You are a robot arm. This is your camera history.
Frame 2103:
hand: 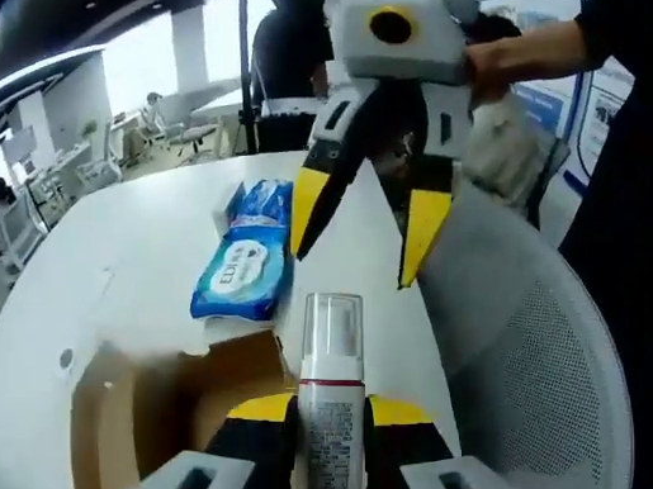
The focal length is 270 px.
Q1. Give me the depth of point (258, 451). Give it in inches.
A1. I'd say 2 inches.

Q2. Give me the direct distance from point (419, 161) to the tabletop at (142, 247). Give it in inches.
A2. Close to 22 inches.

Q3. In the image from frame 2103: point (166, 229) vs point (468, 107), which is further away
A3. Point (166, 229) is more distant.

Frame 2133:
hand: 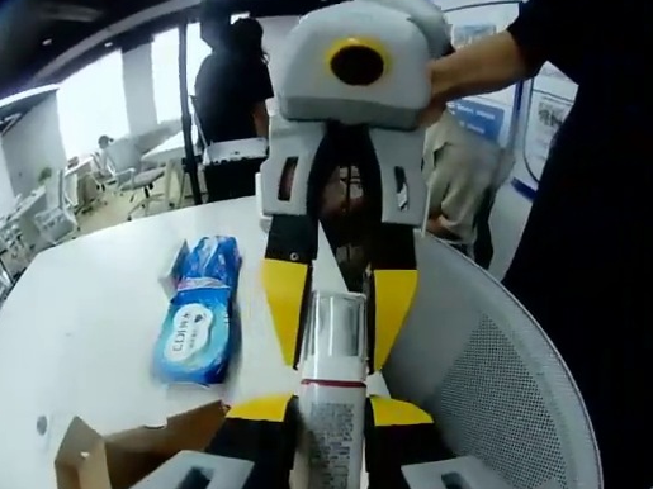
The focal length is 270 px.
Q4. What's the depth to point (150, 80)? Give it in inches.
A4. Point (150, 80) sits about 103 inches away.

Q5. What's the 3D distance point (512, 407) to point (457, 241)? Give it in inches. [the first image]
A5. The distance is about 9 inches.

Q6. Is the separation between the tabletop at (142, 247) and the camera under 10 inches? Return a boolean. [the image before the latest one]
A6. false

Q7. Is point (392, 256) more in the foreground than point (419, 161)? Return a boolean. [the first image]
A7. false

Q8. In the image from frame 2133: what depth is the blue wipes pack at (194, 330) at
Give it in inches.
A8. Somewhere near 13 inches.

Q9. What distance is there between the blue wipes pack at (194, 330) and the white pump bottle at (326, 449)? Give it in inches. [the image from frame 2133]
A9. Approximately 12 inches.

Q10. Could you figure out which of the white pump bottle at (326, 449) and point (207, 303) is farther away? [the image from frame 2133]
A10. It would be point (207, 303).

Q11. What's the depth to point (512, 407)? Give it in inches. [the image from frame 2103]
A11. That's 8 inches.

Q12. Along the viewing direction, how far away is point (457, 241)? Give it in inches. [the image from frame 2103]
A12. Point (457, 241) sits about 13 inches away.

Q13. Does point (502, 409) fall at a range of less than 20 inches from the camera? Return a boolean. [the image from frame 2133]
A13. true

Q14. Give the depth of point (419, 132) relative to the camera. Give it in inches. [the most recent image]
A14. Maybe 5 inches.

